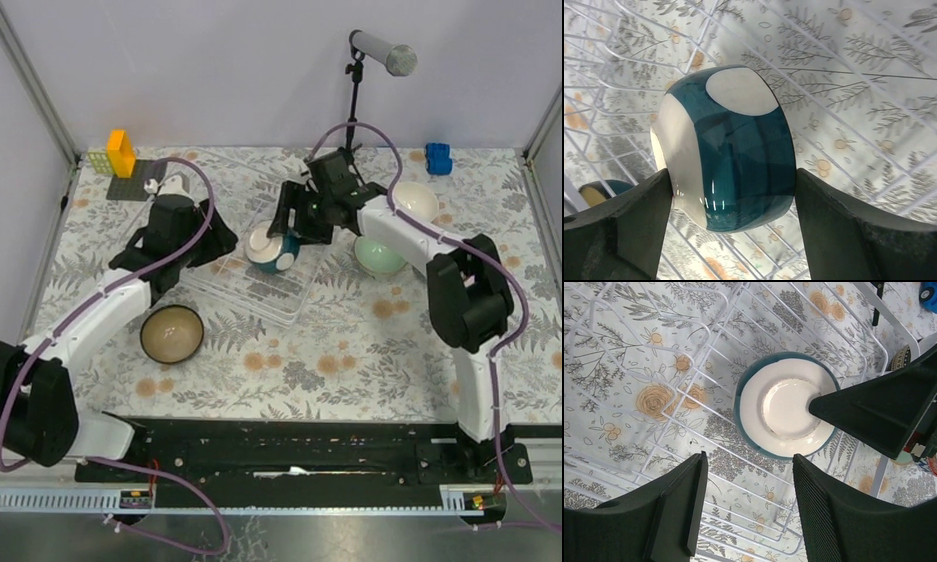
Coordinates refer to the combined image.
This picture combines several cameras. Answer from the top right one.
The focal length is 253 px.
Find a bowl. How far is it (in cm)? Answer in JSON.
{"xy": [730, 152], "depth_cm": 12.4}
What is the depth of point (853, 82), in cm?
18.7
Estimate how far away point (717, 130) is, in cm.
12.6
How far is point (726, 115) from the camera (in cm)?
12.8
